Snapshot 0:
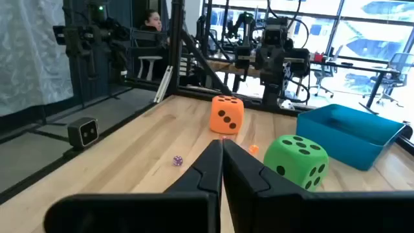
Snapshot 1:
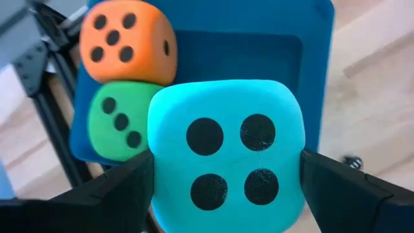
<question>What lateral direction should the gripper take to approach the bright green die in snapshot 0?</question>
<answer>right</answer>
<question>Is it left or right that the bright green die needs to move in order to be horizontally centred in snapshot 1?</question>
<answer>right</answer>
